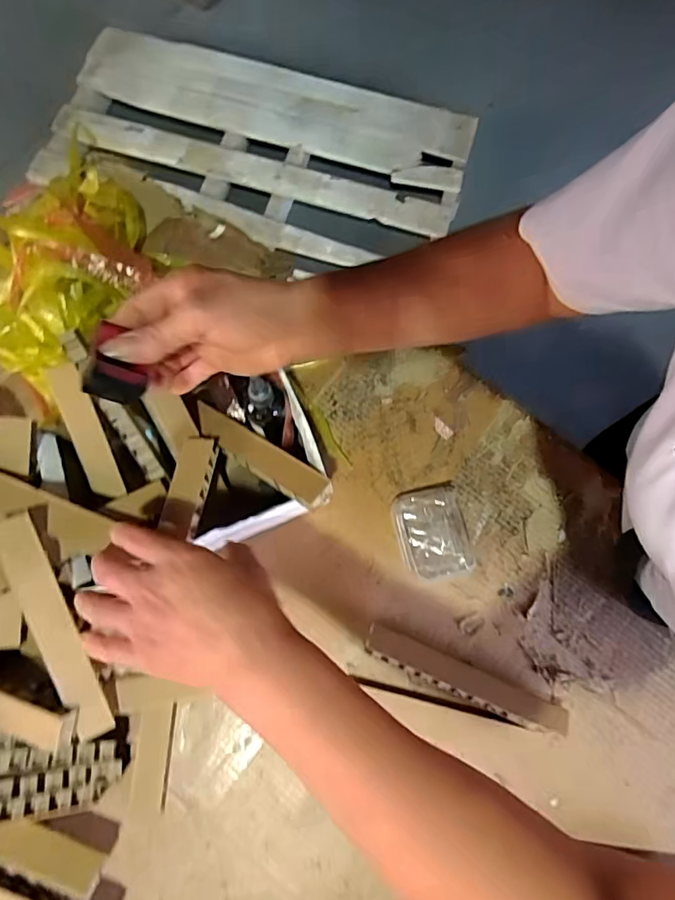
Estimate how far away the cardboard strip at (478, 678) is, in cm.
49.7
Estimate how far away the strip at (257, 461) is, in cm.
49.1
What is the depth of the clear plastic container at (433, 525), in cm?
53.0
